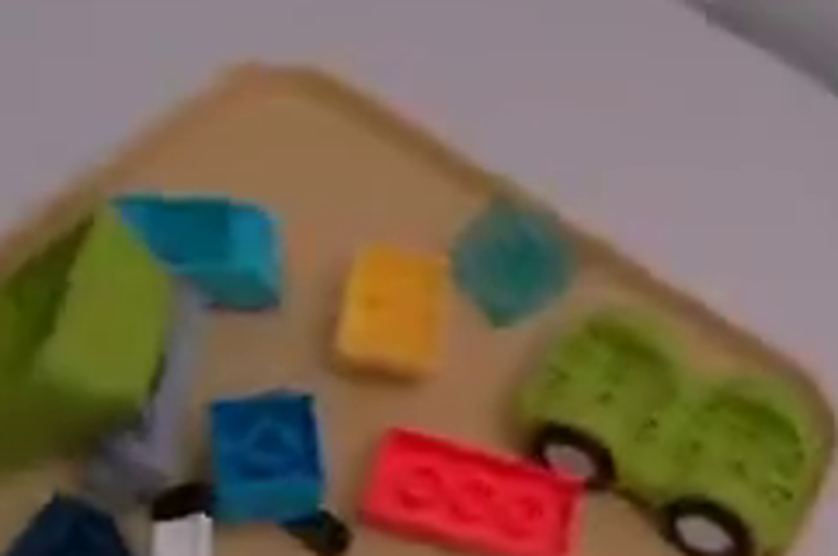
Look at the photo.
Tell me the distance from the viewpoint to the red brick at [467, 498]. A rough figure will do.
about 42 cm

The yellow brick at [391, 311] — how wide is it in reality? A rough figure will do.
about 4 cm

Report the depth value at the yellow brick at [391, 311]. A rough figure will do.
about 45 cm

